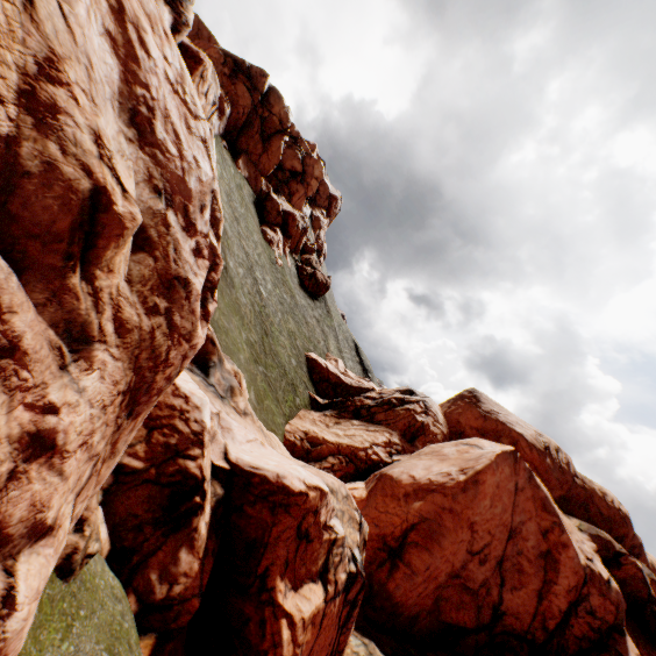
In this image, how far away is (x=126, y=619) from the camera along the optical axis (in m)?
6.42

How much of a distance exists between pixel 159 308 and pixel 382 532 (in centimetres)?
1953

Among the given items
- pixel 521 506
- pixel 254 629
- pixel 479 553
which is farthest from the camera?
pixel 521 506

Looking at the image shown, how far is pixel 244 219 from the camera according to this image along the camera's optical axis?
45.0m

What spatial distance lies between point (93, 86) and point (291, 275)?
54590mm

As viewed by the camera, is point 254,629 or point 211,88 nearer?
point 254,629

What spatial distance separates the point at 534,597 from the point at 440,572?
891cm

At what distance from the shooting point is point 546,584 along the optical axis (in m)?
22.6

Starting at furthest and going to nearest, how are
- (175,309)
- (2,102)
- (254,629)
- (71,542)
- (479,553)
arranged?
(479,553)
(254,629)
(71,542)
(175,309)
(2,102)

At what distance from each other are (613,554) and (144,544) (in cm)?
3632

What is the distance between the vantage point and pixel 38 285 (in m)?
2.63

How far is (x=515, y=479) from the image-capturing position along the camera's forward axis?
22.4 m

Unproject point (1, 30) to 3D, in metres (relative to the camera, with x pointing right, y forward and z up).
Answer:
(-1.88, 2.21, 1.71)

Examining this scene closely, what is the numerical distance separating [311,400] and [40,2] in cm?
3884

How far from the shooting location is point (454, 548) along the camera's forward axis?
63.8 ft

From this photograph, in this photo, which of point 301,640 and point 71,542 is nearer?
point 71,542

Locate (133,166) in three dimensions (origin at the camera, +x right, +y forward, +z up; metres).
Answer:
(-1.81, 3.51, 1.49)

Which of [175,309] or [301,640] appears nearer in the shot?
[175,309]

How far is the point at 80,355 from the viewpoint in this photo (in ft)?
9.96

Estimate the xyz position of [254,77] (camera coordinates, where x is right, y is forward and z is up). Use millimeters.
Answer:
(-10019, 51302, 33961)

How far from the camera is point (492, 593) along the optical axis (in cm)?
2198

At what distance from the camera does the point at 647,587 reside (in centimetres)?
2781

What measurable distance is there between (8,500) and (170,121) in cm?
366
